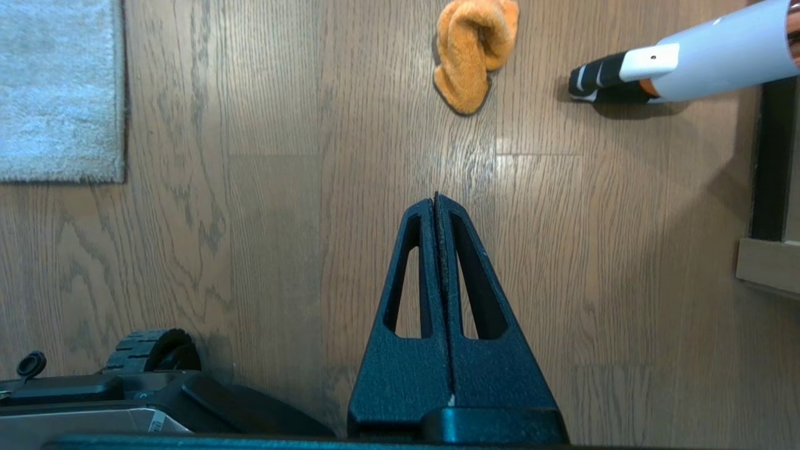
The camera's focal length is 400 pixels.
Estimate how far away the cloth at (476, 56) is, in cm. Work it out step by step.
Actual size ≈ 9.3 cm
Edges: (438, 54), (506, 58)
Apparent size = √((506 - 438)² + (58 - 54)²) = 68 px
Depth = focal length · actual size / apparent size = 400 · 9.3 / 68 = 54.7 cm
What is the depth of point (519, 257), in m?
0.59
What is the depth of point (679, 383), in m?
0.61
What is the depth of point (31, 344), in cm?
59.1
